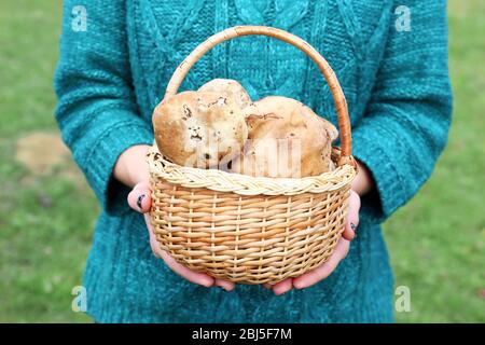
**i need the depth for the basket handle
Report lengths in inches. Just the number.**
45

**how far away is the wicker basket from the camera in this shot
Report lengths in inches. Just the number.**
43

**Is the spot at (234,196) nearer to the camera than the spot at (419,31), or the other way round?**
spot at (234,196)

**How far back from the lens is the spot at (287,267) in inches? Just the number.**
45

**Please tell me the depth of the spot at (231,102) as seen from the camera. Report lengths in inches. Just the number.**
45

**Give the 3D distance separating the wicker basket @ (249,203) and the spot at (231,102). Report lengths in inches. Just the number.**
4

